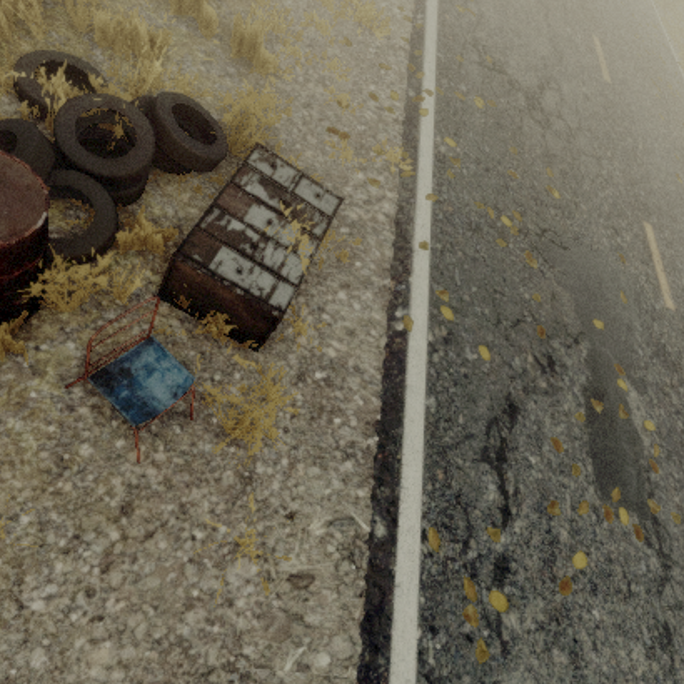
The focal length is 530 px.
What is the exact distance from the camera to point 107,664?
8.86 feet

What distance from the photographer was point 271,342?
12.9ft

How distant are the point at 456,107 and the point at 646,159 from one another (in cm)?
407

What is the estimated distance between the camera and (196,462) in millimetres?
3317

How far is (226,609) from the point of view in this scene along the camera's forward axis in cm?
303

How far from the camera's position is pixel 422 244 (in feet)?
16.2

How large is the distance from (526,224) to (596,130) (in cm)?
333

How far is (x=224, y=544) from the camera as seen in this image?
10.4 feet

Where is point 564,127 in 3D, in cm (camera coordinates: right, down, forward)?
(319, -306, 739)

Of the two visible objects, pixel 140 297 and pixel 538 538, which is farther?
pixel 538 538

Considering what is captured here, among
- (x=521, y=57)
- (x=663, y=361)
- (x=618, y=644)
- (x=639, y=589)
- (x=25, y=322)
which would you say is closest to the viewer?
(x=25, y=322)

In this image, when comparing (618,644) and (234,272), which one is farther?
(618,644)

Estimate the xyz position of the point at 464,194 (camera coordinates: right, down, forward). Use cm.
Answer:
(132, -158, 561)

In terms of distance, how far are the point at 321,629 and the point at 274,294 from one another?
205 centimetres

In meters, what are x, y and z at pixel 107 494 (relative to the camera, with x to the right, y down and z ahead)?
(-1.27, 0.84, 3.03)

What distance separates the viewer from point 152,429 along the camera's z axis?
10.8ft

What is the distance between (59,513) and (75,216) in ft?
6.34

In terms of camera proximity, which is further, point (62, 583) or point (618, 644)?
point (618, 644)

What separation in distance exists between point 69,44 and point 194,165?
5.14 ft

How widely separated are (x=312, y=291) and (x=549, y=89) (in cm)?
587

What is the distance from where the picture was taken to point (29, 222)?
2.62 meters

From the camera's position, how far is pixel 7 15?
4.13m

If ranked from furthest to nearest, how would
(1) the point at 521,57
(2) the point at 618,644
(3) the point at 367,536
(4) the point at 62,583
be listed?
(1) the point at 521,57, (2) the point at 618,644, (3) the point at 367,536, (4) the point at 62,583
